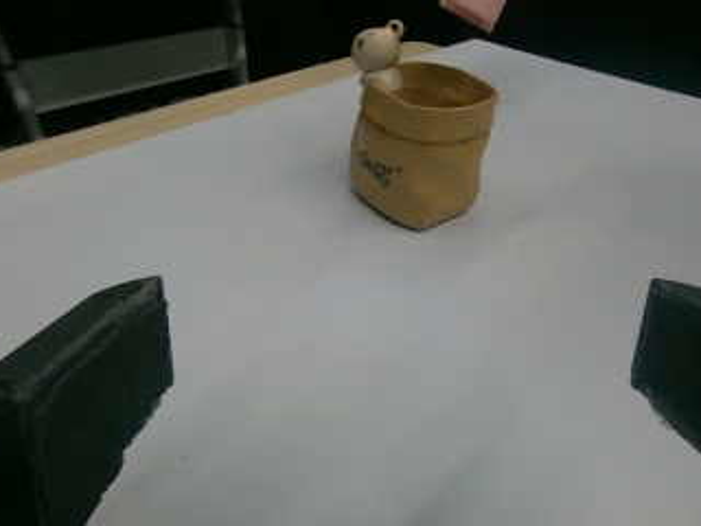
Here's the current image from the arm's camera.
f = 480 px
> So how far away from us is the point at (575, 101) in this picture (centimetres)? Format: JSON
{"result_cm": 47.3}
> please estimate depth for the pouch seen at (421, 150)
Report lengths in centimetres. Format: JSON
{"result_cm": 25.5}
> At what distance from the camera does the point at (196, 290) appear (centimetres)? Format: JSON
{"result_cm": 24.6}
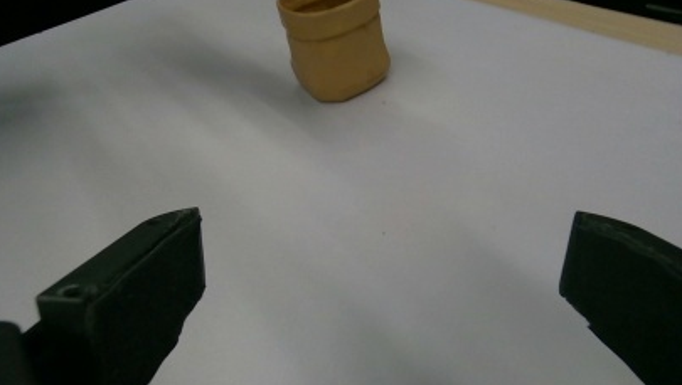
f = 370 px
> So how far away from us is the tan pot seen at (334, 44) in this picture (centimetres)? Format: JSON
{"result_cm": 27.0}
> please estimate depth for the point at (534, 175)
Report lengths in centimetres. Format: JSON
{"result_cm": 23.2}
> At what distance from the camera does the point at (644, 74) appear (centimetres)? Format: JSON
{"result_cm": 27.9}
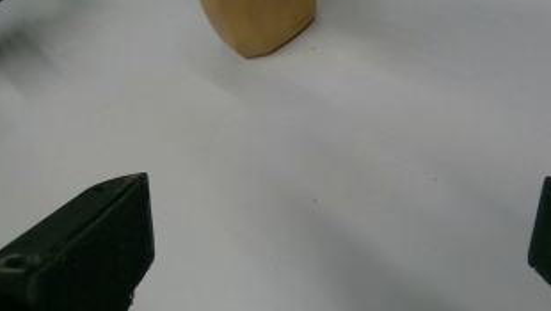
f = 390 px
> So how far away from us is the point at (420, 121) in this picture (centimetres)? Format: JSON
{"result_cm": 21.9}
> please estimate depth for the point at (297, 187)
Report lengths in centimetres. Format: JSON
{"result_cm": 22.2}
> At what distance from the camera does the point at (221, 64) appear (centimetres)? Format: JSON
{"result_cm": 31.1}
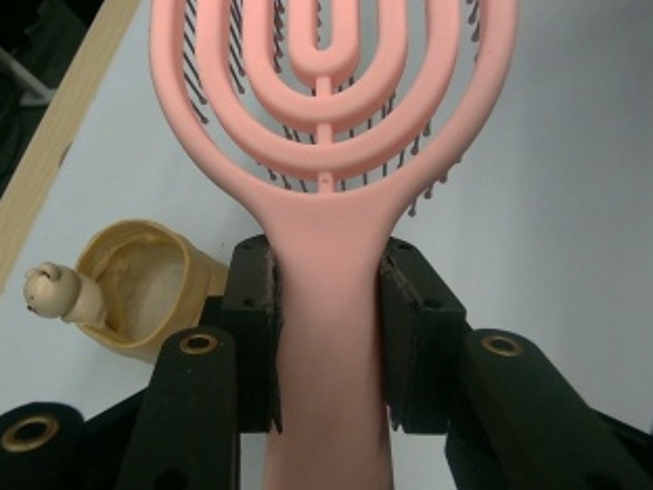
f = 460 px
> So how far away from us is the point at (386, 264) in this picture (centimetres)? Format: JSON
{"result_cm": 9.3}
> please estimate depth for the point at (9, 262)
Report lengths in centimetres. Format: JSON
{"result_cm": 39.2}
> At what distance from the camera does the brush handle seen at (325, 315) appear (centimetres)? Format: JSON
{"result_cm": 8.6}
